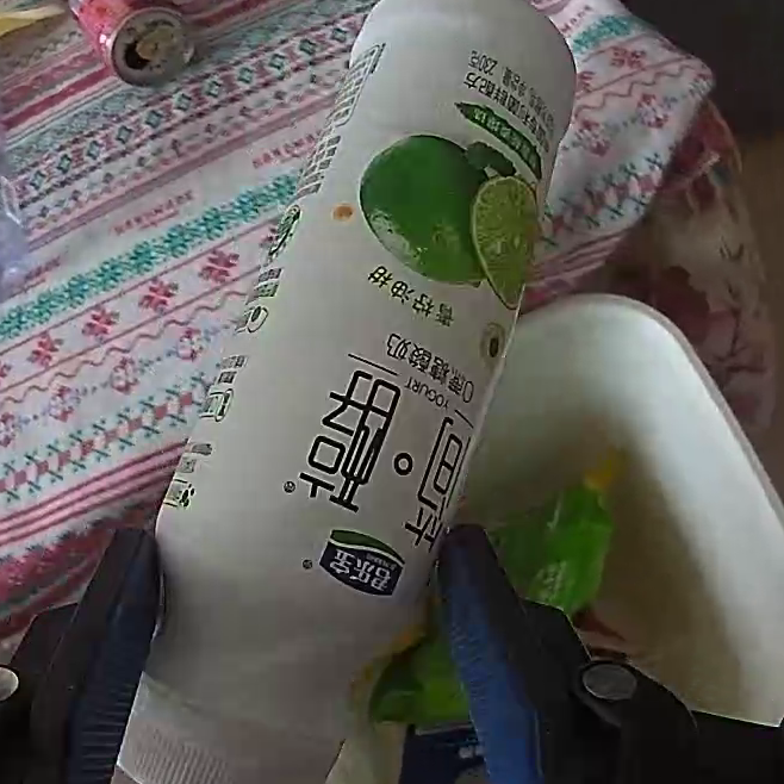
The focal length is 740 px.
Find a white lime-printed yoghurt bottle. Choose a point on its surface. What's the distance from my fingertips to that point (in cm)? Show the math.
Where the fingertips would meet: pixel (306, 558), depth: about 12.9 cm
White lime-printed yoghurt bottle: pixel (367, 378), depth: about 10.8 cm
Forward = object depth - fingertip depth = 10.8 - 12.9 = -2.1 cm
Right of the fingertips: about 0.9 cm
Down from the fingertips: about -3.3 cm
Distance = sqrt(forward^2 + right^2 + down^2) = sqrt((-2.1)^2 + 0.9^2 + (-3.3)^2) = 4.0 cm
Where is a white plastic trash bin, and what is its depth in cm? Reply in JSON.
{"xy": [713, 473], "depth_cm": 26.9}
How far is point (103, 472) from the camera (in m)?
0.26
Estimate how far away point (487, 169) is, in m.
0.12
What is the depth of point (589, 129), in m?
0.26
